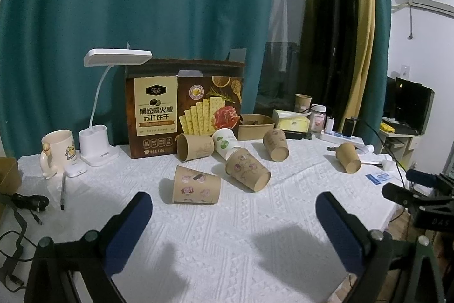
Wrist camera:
left or right: which way does the white desk lamp go to reach the printed brown cup at column 243, row 165?
=> right
To put the white desk lamp where the sticker-printed cup at column 197, row 187 is, should it go right or left in the photo?
=> right
Quick check: is the sticker-printed cup at column 197, row 187 less than 10 centimetres wide? Answer yes or no.
=> yes
Based on the image, is the printed brown cup at column 243, row 165 less than 3 centimetres across? Answer yes or no.
=> no
